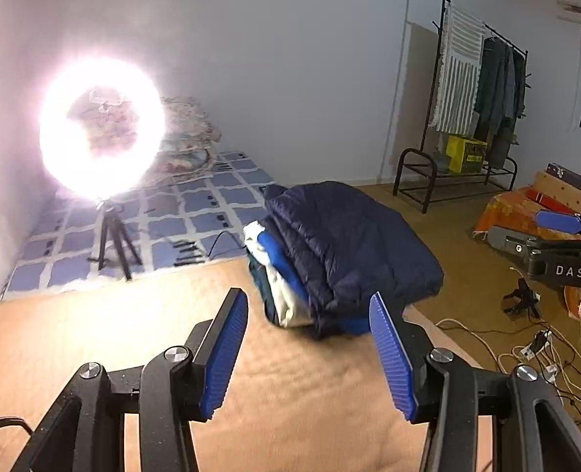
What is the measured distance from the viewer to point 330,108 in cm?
180.7

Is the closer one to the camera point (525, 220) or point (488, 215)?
point (525, 220)

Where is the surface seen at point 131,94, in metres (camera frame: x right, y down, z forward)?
(-0.317, -0.271, 0.486)

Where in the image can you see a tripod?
[102, 131]

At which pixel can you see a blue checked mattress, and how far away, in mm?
(188, 210), 968 mm

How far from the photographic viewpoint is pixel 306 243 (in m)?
0.52

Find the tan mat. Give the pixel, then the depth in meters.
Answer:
(110, 352), 0.445 meters

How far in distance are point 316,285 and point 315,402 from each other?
0.19 meters

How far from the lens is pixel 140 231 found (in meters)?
0.83

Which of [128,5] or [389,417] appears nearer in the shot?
[389,417]

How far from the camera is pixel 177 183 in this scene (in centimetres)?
116.3

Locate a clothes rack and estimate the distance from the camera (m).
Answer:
(477, 107), 1.844 m

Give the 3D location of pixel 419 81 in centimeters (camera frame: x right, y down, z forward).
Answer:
(101.6, -122.1, 199.9)

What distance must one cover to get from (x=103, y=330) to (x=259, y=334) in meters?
0.31

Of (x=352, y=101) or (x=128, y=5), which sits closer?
(x=128, y=5)

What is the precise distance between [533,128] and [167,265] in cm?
324.7

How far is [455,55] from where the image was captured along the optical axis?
1.52 meters

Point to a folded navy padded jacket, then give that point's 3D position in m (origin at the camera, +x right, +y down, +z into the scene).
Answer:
(350, 244), at (0.107, 0.015, 0.533)

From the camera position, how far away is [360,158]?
211.1cm

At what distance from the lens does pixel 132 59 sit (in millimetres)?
1165

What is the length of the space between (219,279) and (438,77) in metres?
1.84

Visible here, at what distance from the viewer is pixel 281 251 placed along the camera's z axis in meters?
0.53
